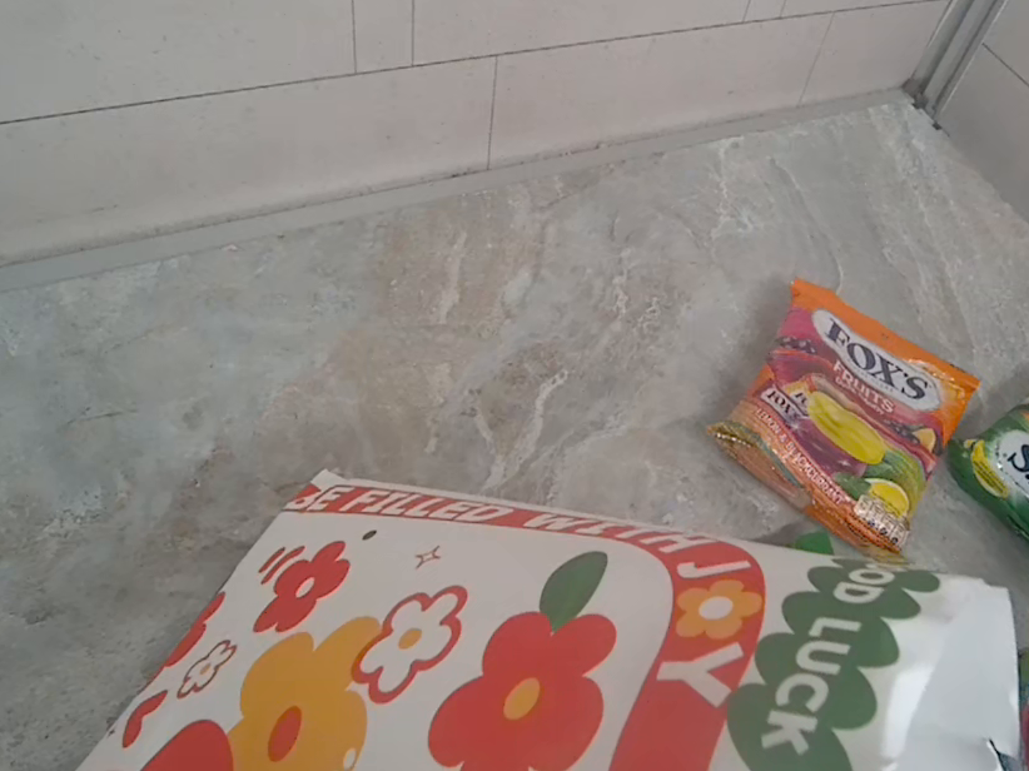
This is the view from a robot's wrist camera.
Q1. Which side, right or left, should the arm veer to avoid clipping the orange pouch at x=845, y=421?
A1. Left

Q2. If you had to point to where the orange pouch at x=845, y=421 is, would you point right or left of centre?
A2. Right

